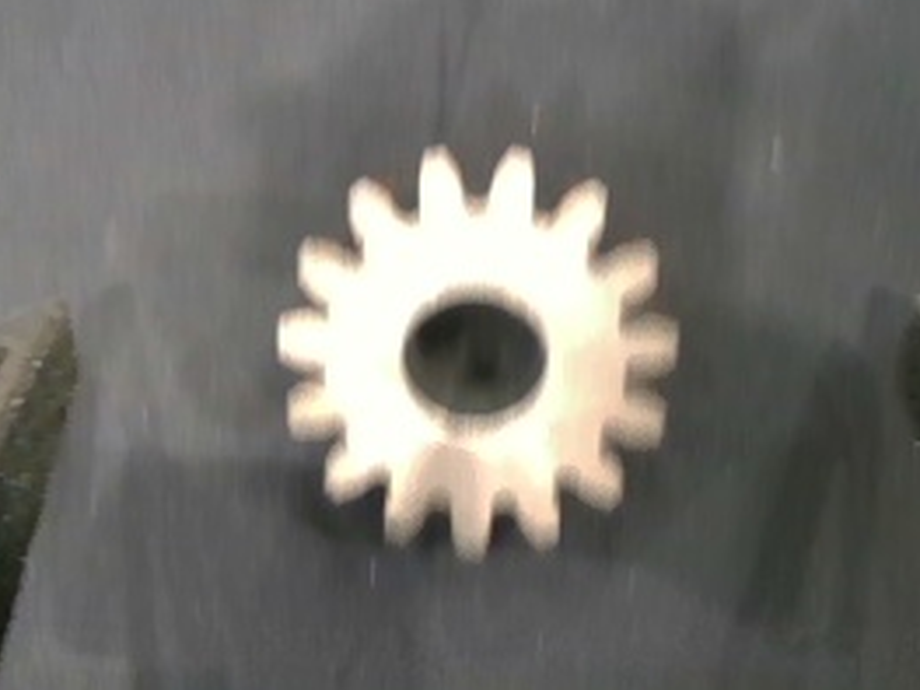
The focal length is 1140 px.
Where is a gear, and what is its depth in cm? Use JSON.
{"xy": [473, 355], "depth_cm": 14.5}
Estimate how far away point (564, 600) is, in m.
0.152
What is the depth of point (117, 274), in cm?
14.8
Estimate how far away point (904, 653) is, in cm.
14.9
